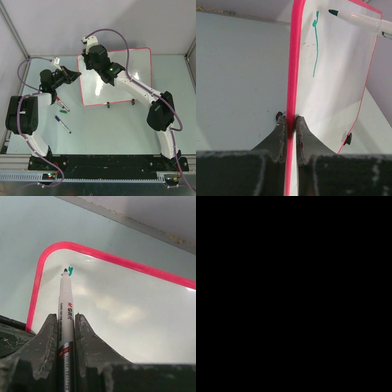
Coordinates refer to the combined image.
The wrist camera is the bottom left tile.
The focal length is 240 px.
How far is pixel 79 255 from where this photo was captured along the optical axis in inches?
7.98

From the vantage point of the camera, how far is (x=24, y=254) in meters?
0.461

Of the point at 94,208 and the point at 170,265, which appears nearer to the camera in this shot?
the point at 170,265

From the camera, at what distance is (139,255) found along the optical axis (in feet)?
1.561

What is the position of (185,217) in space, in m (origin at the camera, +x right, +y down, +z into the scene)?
(0.159, -0.142, 0.458)

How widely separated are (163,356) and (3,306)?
30.4 cm

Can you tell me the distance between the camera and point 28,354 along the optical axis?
81 millimetres

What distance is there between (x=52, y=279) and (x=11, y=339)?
0.222ft

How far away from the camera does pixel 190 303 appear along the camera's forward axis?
0.196 metres

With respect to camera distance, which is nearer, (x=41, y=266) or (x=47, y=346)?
(x=47, y=346)

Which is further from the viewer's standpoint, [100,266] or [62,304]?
[100,266]

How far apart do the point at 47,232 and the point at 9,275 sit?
0.397 ft

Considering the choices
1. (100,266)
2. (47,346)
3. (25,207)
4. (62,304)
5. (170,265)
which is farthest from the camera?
(25,207)

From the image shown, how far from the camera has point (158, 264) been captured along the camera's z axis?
1.544 feet

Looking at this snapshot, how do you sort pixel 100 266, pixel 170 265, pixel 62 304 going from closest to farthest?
pixel 62 304
pixel 100 266
pixel 170 265

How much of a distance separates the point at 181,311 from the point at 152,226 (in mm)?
354

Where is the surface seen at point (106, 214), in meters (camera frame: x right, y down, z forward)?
(0.017, -0.171, 0.516)

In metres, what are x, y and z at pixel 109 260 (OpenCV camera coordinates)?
(0.008, -0.027, 0.196)

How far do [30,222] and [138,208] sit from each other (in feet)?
0.740

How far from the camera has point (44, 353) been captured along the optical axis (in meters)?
0.082

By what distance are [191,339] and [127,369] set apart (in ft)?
0.626

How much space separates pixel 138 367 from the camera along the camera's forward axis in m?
0.035

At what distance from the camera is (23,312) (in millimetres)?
417
